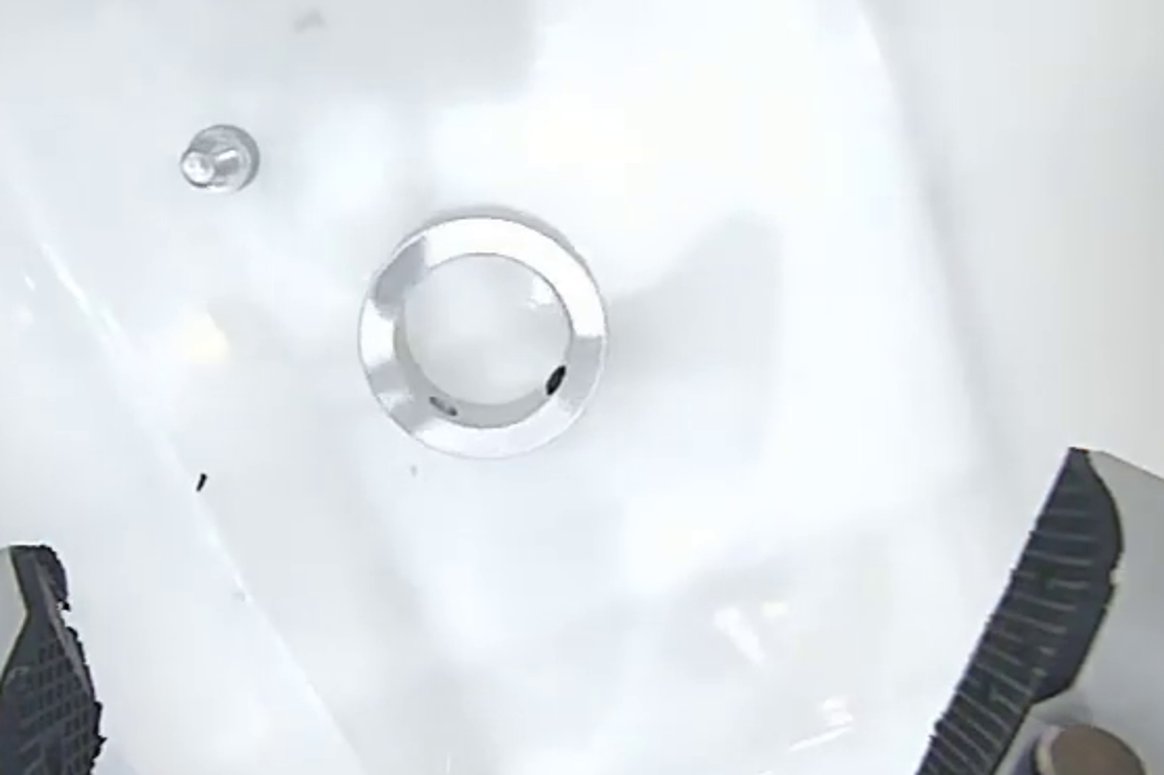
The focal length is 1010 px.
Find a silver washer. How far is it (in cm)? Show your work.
Position in the image: (462, 427)
Opposite edges: (358, 335), (604, 335)
Size in pixels = 604 − 358 = 246 px
Physical size ≈ 5.2 cm
Distance = focal length × physical size / size in pixels = 1010 × 5.2 / 246 = 21.3 cm
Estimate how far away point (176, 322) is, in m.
0.212
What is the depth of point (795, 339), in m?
0.219
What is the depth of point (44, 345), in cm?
21.3
